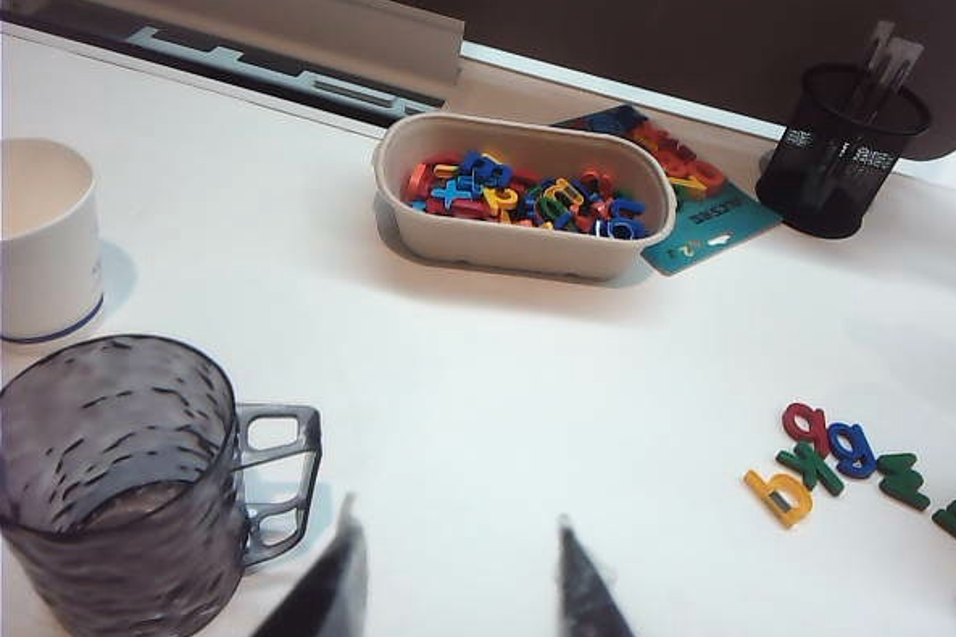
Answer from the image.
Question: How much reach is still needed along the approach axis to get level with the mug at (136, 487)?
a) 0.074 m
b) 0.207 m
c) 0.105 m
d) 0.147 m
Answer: d) 0.147 m

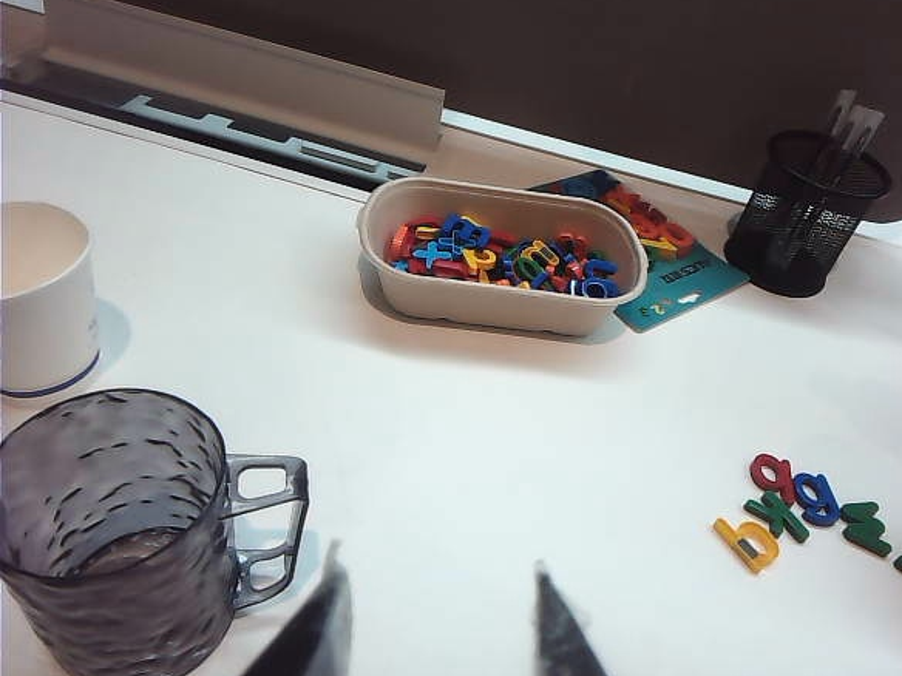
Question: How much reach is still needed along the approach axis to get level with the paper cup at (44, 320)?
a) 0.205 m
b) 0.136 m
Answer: a) 0.205 m

